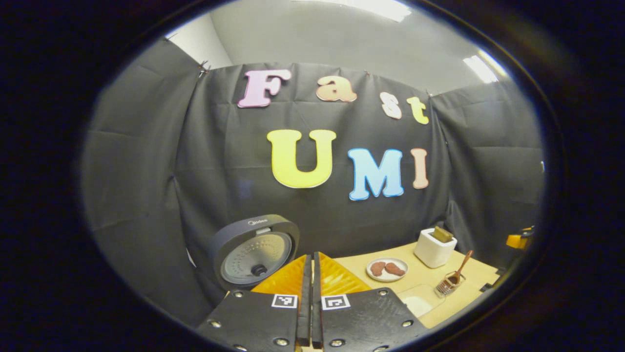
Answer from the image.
Query: Work out how far the spot at (x=202, y=246) is from the camera's viewpoint.
Result: The spot at (x=202, y=246) sits 66.3cm from the camera.
Query: Work out how far the spot at (x=412, y=87) is from the camera's viewpoint.
Result: The spot at (x=412, y=87) sits 95.8cm from the camera.
Query: Work out how far the spot at (x=223, y=107) is from the camera's viewpoint.
Result: The spot at (x=223, y=107) sits 68.7cm from the camera.
Query: Work out how far the spot at (x=431, y=180) is from the camera's viewpoint.
Result: The spot at (x=431, y=180) sits 96.1cm from the camera.
Query: Work out how far the spot at (x=379, y=89) is from the camera's viewpoint.
Result: The spot at (x=379, y=89) sits 88.2cm from the camera.
Query: Work out how far the spot at (x=309, y=253) is from the camera's viewpoint.
Result: The spot at (x=309, y=253) sits 79.1cm from the camera.
Query: Estimate how far from the lens the spot at (x=325, y=194) is.
Result: The spot at (x=325, y=194) is at a depth of 80.4cm.
Query: Roughly how far is the spot at (x=223, y=107) from the spot at (x=325, y=194) in the actual scene?
Result: A straight line from the spot at (x=223, y=107) to the spot at (x=325, y=194) would be 80.5cm long.
